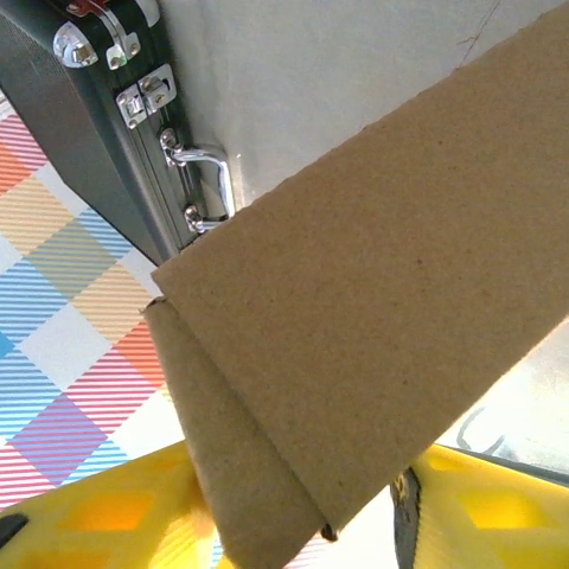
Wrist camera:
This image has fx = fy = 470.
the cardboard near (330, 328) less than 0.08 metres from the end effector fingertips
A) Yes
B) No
A

